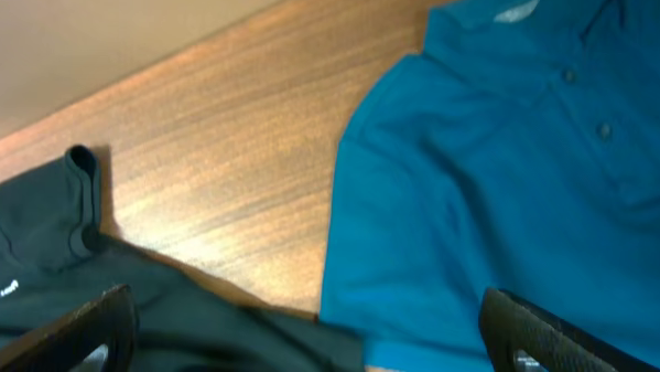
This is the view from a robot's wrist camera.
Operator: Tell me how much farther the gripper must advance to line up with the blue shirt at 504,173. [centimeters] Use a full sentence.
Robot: In the pointing direction, the distance still to close between the jaws and the blue shirt at 504,173 is 23.1 cm.
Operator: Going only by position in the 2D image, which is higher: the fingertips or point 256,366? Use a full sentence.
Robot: In the 2D image, the fingertips appear higher than point 256,366.
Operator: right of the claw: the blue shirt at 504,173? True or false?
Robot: True
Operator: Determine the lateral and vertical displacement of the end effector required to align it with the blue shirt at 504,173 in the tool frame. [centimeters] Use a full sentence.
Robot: The sideways and vertical offset from the gripper's axis to the blue shirt at 504,173 is 17.4 cm to the right and 6.8 cm down.
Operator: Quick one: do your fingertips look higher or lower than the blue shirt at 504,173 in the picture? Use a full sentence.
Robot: The fingertips are lower in the picture.
